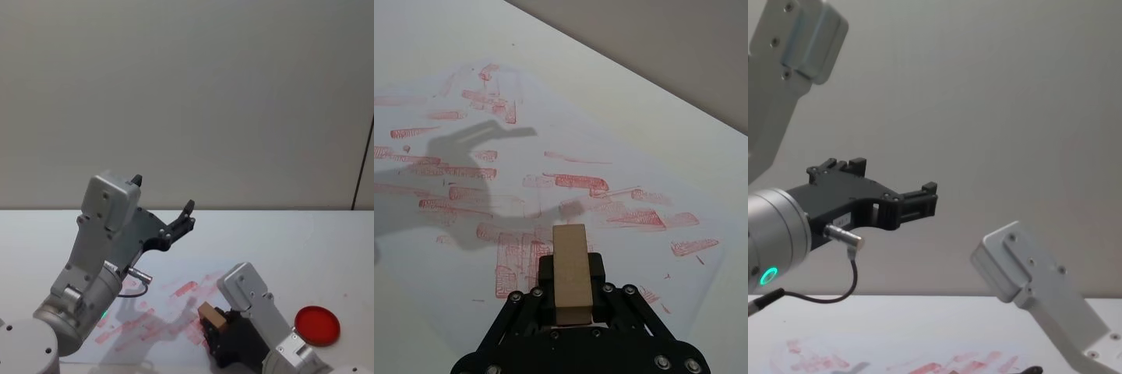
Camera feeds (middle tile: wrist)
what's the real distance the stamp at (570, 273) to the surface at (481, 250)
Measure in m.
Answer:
0.059 m
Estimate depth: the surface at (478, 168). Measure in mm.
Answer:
209 mm
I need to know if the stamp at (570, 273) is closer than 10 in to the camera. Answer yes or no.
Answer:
Yes
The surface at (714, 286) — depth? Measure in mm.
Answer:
186 mm
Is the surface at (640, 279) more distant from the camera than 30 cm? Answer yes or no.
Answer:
No
